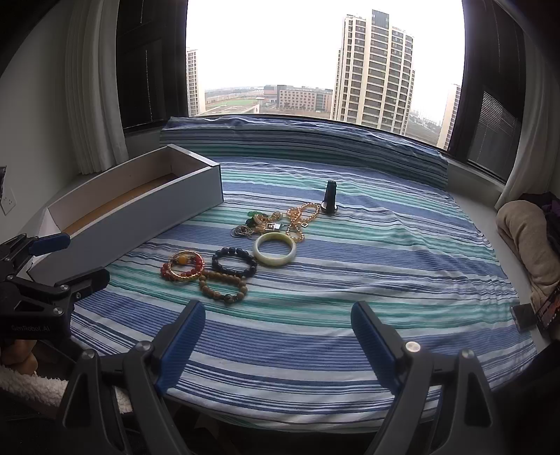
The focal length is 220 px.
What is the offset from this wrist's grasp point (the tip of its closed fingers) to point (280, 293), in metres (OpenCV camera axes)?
(0.003, 0.047, 0.211)

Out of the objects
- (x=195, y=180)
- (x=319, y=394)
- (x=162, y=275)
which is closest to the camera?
(x=319, y=394)

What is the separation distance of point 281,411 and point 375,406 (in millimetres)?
122

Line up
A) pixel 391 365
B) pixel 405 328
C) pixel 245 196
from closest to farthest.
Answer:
1. pixel 391 365
2. pixel 405 328
3. pixel 245 196

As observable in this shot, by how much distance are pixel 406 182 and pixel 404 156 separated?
115 mm

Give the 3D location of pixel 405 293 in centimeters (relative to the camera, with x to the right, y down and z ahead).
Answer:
(23.3, 9.6, 33.6)

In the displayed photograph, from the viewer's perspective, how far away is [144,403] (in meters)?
0.044

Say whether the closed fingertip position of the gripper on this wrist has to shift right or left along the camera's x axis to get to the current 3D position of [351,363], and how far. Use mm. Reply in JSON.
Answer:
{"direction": "right", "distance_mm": 101}

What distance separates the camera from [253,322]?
0.300 meters

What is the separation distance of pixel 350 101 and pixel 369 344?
39.58 inches

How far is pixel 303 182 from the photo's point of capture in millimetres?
619

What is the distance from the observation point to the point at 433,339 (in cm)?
26.1

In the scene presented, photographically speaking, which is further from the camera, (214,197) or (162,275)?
(214,197)

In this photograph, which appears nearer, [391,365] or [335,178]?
[391,365]

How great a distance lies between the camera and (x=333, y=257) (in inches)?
15.83

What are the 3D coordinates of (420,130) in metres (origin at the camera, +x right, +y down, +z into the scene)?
(0.704, -0.545, 0.788)

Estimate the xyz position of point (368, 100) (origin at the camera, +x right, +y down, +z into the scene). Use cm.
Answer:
(40.5, -63.4, 76.0)

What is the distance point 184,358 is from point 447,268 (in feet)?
1.679

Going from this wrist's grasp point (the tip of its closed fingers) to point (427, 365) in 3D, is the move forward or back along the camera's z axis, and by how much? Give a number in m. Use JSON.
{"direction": "back", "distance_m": 0.072}

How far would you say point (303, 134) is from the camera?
716 millimetres

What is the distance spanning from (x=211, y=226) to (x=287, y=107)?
0.717m

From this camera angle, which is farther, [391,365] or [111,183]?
[111,183]

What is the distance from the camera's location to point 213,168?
1.507 feet

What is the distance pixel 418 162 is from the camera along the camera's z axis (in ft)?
2.274

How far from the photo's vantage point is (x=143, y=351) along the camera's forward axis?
66 mm

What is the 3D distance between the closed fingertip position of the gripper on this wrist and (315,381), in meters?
0.186

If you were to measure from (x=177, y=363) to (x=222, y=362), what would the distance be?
0.207 m
